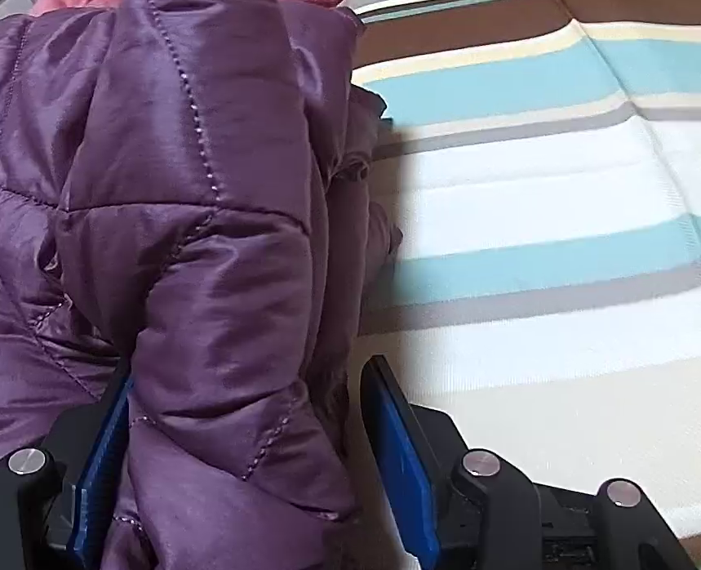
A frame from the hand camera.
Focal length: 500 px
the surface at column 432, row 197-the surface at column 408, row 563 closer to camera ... The surface at column 408, row 563
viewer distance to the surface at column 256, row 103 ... 8.6 cm
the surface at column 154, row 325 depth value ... 8.4 cm
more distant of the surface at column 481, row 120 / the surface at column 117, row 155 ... The surface at column 481, row 120
